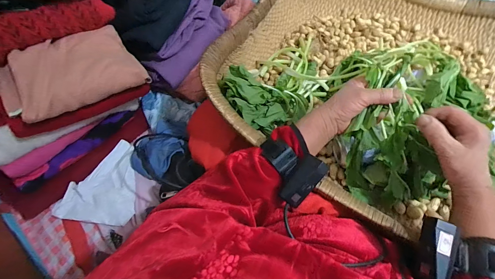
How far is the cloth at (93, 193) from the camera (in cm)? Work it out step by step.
Edge pixels: (53, 215), (133, 147)
Real span ≈ 23.6 cm
Apparent span = sqrt((133 - 53)^2 + (215 - 147)^2) = 105 px
Focal length ≈ 260 px
Distance from the camera = focal length * real span / apparent span = 260 * 23.6 / 105 = 58.4 cm
